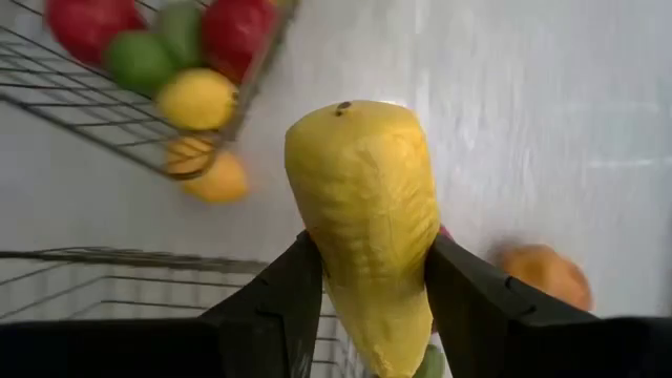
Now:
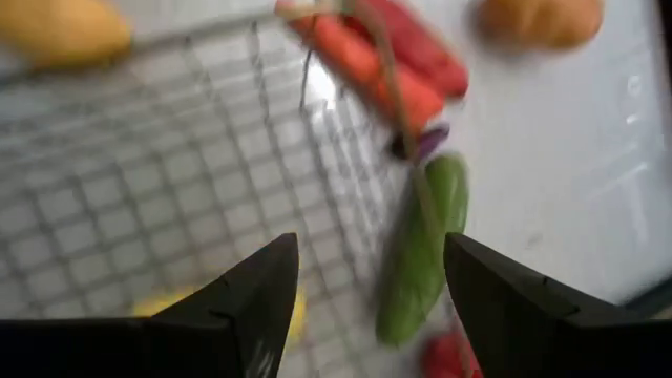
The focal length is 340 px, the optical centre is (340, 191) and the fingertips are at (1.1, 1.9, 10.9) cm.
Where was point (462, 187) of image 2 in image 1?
[438, 373]
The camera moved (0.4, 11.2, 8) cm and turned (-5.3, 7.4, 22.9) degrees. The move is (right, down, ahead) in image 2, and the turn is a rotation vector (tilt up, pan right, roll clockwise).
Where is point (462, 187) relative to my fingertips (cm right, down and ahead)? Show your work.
In image 1: (438, 373)
Lens distortion: small
With the camera's turn undone = (438, 373) rotated by (5.3, -7.4, -22.9) degrees = (442, 290)
Shift in y = 290 - 187 = 103 px
Pixels from centre = 290 - 191 = 99 px
Depth = (focal length * move down - pixels from centre * move ahead) / shift = (340 * 11.2 - 99 * 8) / 103 = (3808 - 792) / 103 = 3016 / 103 = 29.3 cm
Right of the camera = (x - centre x) * depth / focal length = (462 - 340) * 29.3 / 340 = 10.5 cm
Down from the camera = (y - centre y) * depth / focal length = (187 - 191) * 29.3 / 340 = -0.3 cm
From the fingertips = (right, down, depth) - fingertips = (10.5, -0.3, 29.3) - (1.1, 1.9, 10.9) = (9.4, -2.2, 18.4) cm
Between the fingers? no
